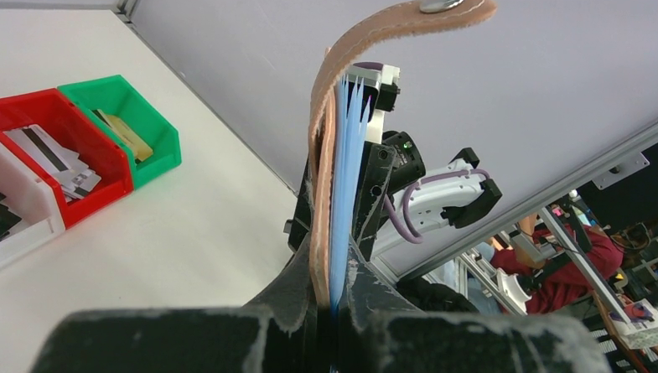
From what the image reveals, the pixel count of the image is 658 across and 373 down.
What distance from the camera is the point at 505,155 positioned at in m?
0.80

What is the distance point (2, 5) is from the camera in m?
0.66

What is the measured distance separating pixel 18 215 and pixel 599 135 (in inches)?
39.17

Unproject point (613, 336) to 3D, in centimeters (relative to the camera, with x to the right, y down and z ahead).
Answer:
(215.0, 113.3, 266.6)

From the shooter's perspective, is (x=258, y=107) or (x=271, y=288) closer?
(x=271, y=288)

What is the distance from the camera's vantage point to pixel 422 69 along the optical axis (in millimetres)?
779

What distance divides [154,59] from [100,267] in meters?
0.55

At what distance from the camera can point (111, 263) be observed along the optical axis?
1.707 ft

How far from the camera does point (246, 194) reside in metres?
0.80

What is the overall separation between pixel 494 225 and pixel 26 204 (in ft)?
2.91

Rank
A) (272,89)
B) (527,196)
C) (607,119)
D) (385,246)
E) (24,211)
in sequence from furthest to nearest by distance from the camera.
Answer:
(272,89) > (527,196) > (607,119) > (385,246) > (24,211)

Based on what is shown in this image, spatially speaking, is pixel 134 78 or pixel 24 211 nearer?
pixel 24 211

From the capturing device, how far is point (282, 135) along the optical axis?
951mm

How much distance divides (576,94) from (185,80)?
906mm

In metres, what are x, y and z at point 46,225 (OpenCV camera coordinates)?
(-0.357, 0.050, 0.458)

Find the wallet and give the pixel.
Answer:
[323,155]

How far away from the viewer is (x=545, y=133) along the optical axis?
2.480 ft

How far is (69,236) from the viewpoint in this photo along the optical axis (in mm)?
504
